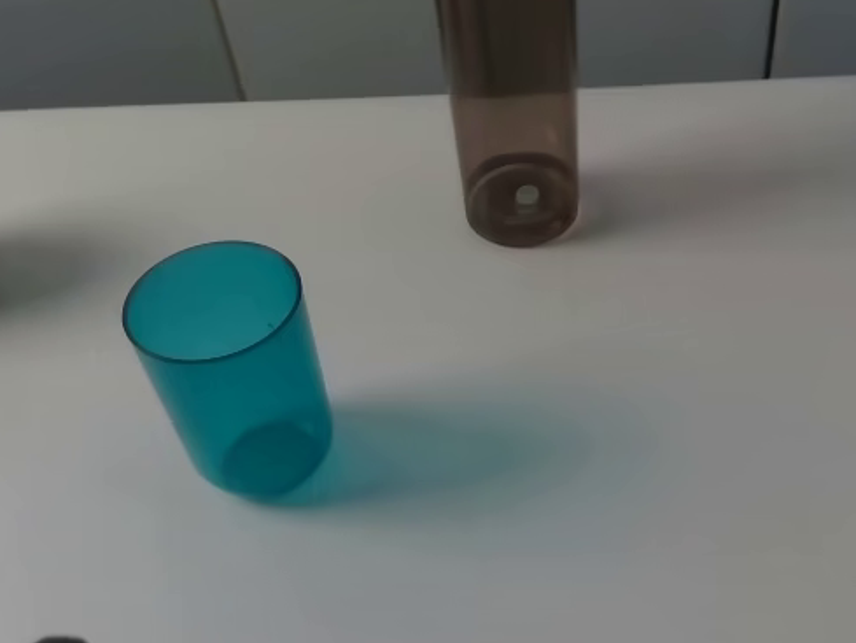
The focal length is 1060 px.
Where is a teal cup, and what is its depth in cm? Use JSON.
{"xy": [231, 368], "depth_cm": 39.2}
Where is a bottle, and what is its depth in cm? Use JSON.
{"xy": [510, 116], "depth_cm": 49.5}
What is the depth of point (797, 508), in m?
0.426
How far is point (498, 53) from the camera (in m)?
0.470
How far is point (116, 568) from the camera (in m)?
0.436
